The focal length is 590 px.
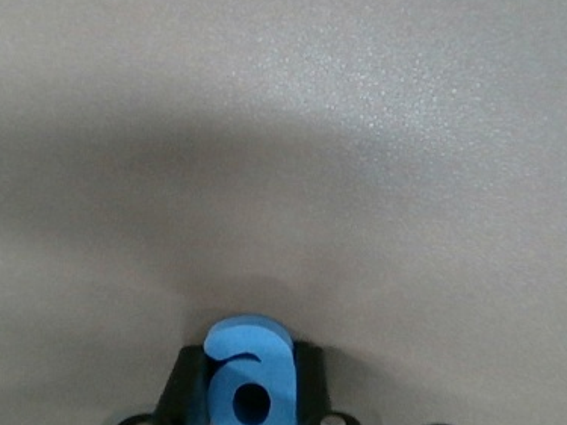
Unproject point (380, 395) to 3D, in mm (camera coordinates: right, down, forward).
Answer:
(26, 48, 159)

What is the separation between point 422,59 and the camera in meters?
0.14

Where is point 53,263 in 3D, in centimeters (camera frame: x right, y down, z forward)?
(-5.9, 1.3, 15.3)

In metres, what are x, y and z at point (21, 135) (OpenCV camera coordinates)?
(-0.066, -0.020, 0.147)

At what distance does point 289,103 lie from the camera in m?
0.15

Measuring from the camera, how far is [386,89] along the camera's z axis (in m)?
0.15

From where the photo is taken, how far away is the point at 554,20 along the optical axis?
0.473 ft

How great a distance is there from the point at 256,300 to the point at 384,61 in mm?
70

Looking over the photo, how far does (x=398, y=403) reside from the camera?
0.524ft

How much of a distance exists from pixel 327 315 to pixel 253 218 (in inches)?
1.26

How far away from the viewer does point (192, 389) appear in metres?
0.14

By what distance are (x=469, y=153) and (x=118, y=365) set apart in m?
0.11

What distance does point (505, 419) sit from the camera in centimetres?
16.1

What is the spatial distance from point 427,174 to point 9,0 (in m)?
0.11

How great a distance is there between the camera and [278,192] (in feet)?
0.49

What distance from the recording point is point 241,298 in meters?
0.15

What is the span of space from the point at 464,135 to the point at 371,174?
0.03m
